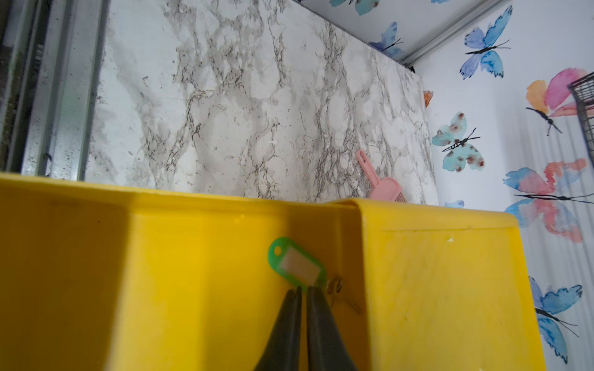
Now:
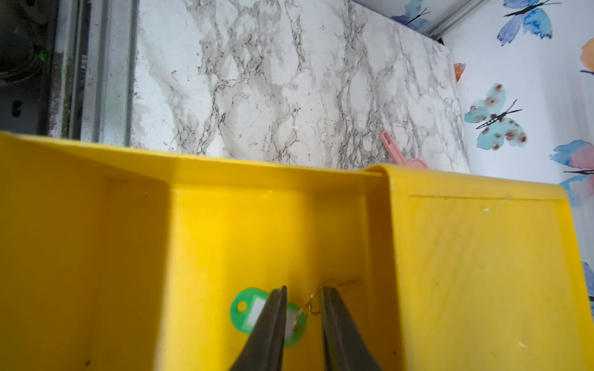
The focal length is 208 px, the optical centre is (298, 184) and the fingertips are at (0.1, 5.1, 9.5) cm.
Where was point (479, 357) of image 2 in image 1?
out of view
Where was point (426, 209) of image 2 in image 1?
[396, 242]
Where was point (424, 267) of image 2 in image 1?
[394, 303]
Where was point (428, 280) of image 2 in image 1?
[398, 314]
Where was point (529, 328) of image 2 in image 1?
[487, 354]
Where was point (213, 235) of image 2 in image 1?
[178, 263]
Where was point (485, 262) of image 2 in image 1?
[449, 293]
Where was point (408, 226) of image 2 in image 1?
[381, 262]
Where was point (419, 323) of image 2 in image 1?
[388, 359]
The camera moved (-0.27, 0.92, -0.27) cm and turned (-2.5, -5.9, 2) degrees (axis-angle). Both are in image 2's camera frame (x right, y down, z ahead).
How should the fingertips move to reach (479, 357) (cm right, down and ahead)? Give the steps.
Same point in image 1: out of view, so can't triangulate
Depth ~ 10.1 cm
Right of the camera ~ 8.8 cm
Down from the camera ~ 7.9 cm
Offset = (right, down, depth) - fingertips = (8.8, 7.9, 10.1) - (0.1, 5.1, 9.5) = (8.7, 2.8, 0.6) cm
If I closed now, would that point be between the fingertips? no
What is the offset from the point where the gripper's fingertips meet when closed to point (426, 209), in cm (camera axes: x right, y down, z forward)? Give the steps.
Same point in image 1: (396, 242)
Lens distortion: small
Corrected for the turn = (396, 242) rotated by (2.5, 5.9, -2) degrees = (424, 231)
Parallax in y = 231 - 209 = 22 px
Pixels from centre = 231 - 184 = 47 px
Depth = (focal length * move down - pixels from centre * move ahead) / parallax = (208 * 0.92 - 47 * (-0.27)) / 22 = (191.36 - (-12.69)) / 22 = 204.05 / 22 = 9.3 cm
Right of the camera = (x - centre x) * depth / focal length = (426 - 298) * 9.3 / 208 = 5.7 cm
Down from the camera = (y - centre y) * depth / focal length = (209 - 184) * 9.3 / 208 = 1.1 cm
Offset = (right, down, depth) - fingertips = (5.7, 1.1, 9.3) - (0.1, 5.1, 9.5) = (5.6, -4.0, -0.2) cm
If I closed now, would that point be between the fingertips? no
